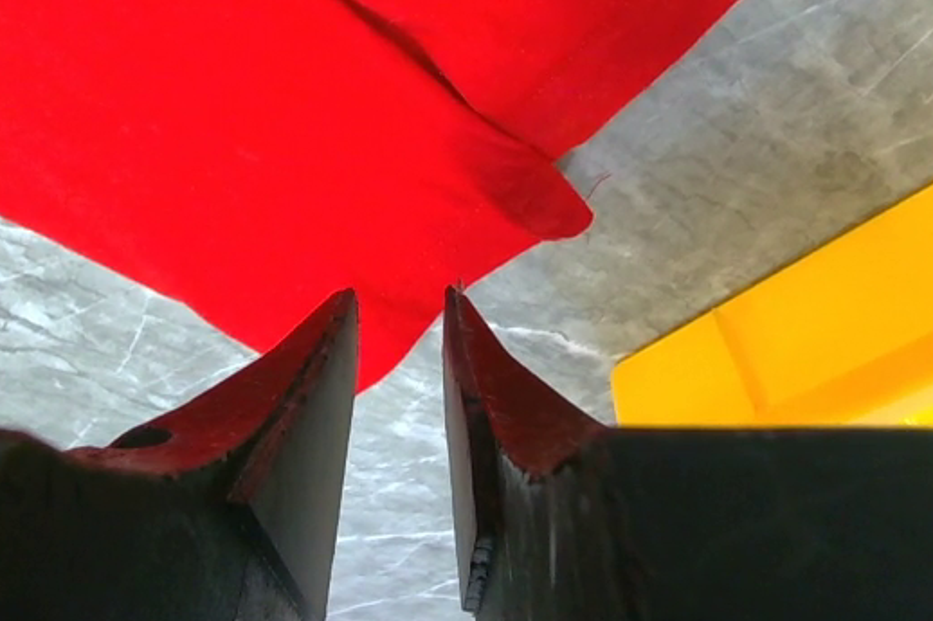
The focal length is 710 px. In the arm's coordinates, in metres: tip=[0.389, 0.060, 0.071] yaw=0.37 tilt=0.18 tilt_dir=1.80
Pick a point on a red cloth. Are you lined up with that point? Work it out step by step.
Red cloth: pixel (274, 51)
Going straight down, the gripper lands at: (400, 158)
Error right in the image ≈ -0.029 m
Error up in the image ≈ 0.032 m
Image right, in the arm's axes = (cos(yaw), sin(yaw)) = (cos(0.37), sin(0.37)) = (0.932, 0.362)
Image up, in the arm's axes = (-sin(yaw), cos(yaw)) = (-0.362, 0.932)
Move = error right × image right + error up × image up = -0.029 × (0.932, 0.362) + 0.032 × (-0.362, 0.932) = (-0.039, 0.019) m
New position = tip + move = (0.389, 0.060) + (-0.039, 0.019) = (0.350, 0.079) m
Distance to move = √((-0.039)² + 0.019²) = 0.043 m
Lined up (within 0.02 m)? 0.043 ≥ 0.02, so no
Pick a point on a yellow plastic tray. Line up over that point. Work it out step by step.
Yellow plastic tray: pixel (867, 332)
Going straight down, the gripper lands at: (400, 158)
Error right in the image ≈ 0.122 m
Error up in the image ≈ -0.032 m
Image right, in the arm's axes = (cos(yaw), sin(yaw)) = (cos(0.37), sin(0.37)) = (0.932, 0.362)
Image up, in the arm's axes = (-sin(yaw), cos(yaw)) = (-0.362, 0.932)
Move = error right × image right + error up × image up = 0.122 × (0.932, 0.362) + (-0.032) × (-0.362, 0.932) = (0.125, 0.014) m
New position = tip + move = (0.389, 0.060) + (0.125, 0.014) = (0.514, 0.074) m
Distance to move = √(0.125² + 0.014²) = 0.126 m
Lined up before the move (within 0.02 m)? 0.126 ≥ 0.02, so no
